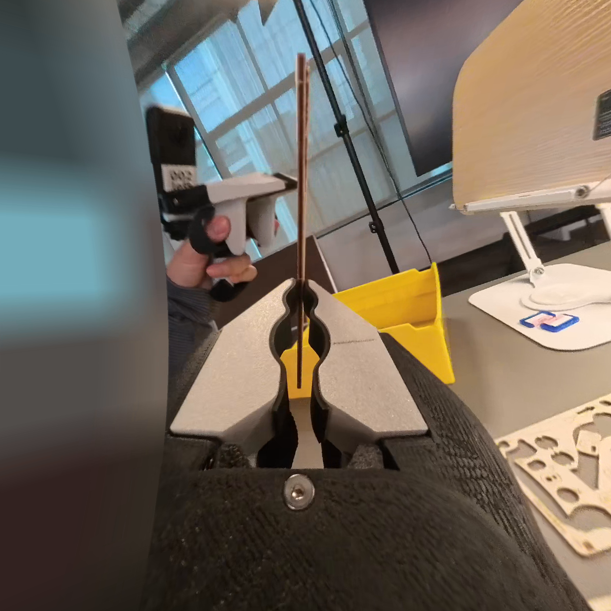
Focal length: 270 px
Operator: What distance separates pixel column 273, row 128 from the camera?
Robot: 2593 millimetres
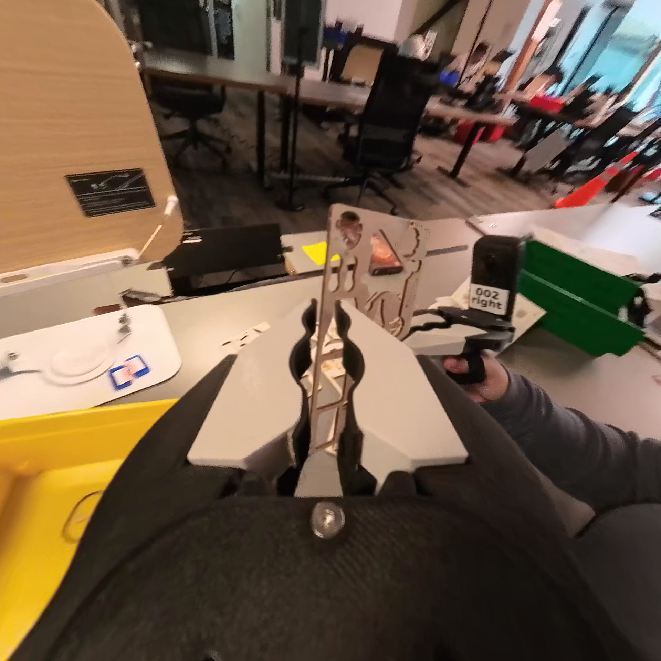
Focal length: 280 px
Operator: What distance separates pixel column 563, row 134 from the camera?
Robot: 3366 millimetres
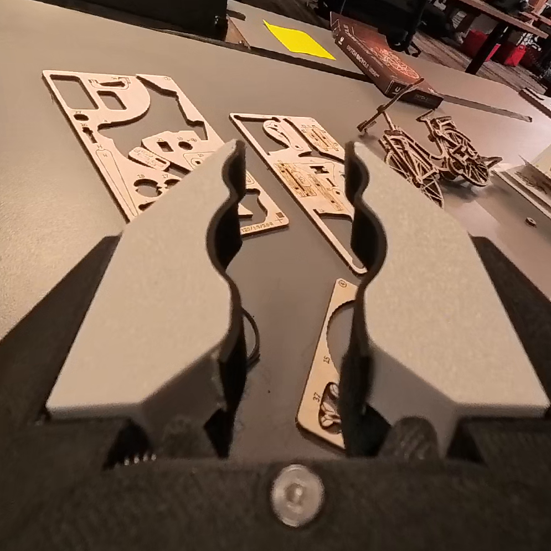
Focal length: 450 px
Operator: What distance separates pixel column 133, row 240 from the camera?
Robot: 95 millimetres
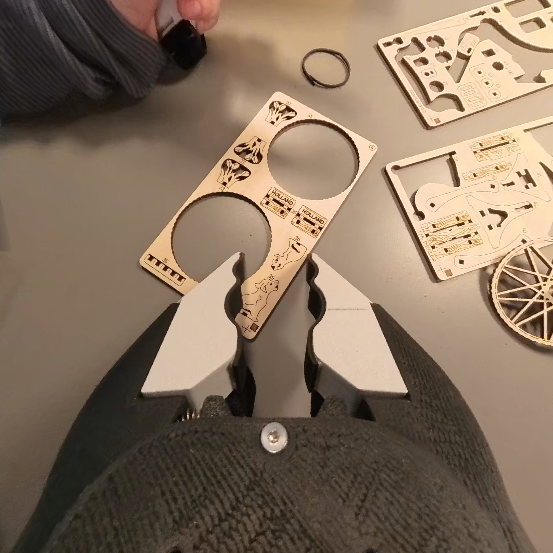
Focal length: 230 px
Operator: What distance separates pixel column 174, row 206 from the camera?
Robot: 163 millimetres
